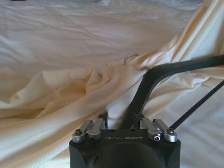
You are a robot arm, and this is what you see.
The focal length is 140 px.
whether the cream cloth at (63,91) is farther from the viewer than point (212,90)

No.

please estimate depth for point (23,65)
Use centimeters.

Roughly 36.7 centimeters.

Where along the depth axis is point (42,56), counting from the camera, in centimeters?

Roughly 40.3 centimeters.

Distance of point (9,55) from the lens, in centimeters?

Roughly 39.7 centimeters.

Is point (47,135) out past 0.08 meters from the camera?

Yes.

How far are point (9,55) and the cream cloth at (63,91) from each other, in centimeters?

Roughly 28.3 centimeters.

